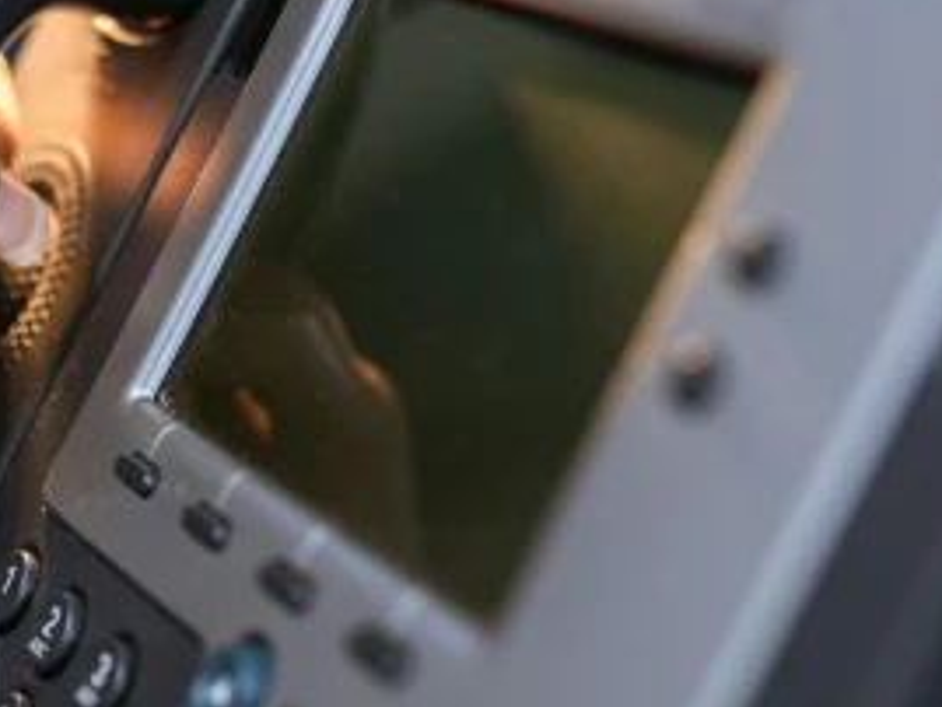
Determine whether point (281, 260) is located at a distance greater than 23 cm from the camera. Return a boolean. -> True
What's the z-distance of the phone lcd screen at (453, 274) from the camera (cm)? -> Roughly 51.3 cm
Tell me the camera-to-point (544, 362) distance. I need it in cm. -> Roughly 48.8 cm
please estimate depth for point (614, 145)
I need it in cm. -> Roughly 48.7 cm
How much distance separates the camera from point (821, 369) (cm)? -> Roughly 43.9 cm
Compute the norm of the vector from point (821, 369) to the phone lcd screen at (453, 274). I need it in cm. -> Roughly 8.1 cm
